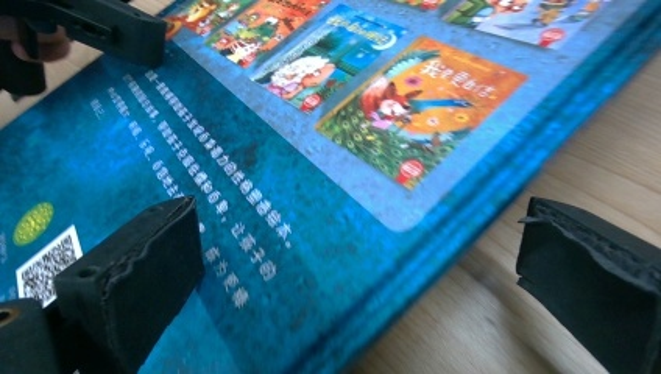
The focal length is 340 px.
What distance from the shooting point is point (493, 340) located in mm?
108

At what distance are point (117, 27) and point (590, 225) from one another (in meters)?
0.183

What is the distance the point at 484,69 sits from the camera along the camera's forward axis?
99 mm

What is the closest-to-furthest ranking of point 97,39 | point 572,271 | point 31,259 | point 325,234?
point 572,271
point 325,234
point 31,259
point 97,39

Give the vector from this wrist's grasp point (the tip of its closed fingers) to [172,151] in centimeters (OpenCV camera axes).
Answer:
(-6.5, -1.9, 0.8)

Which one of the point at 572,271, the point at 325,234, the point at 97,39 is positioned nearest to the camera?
the point at 572,271

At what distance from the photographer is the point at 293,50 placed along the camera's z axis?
132 millimetres

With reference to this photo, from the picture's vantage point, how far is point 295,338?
0.258 ft

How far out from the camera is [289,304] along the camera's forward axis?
0.082 m

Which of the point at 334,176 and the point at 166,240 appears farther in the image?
the point at 334,176

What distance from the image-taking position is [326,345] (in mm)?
76

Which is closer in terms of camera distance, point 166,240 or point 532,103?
point 166,240

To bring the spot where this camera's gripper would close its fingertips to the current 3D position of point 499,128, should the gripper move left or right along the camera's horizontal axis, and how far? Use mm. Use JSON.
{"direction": "right", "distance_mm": 36}

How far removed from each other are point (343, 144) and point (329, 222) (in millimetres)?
25

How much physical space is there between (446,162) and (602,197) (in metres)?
0.076

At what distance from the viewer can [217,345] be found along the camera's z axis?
0.273 feet

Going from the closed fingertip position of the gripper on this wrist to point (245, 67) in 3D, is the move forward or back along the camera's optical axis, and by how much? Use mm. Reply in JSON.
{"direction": "forward", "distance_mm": 23}

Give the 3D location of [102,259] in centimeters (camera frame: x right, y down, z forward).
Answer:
(-3.8, 1.2, 5.6)

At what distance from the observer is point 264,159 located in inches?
4.12

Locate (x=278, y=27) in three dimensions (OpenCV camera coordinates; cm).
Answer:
(-2.3, -7.0, 14.9)

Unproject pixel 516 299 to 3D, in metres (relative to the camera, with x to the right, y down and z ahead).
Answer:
(0.062, 0.037, 0.111)

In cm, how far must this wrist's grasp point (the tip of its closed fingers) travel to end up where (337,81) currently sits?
4.2

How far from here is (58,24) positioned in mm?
146

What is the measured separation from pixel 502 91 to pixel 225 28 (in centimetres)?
13.2

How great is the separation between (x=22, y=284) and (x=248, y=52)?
116 mm

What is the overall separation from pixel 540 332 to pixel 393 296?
62 millimetres

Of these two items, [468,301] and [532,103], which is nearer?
[532,103]
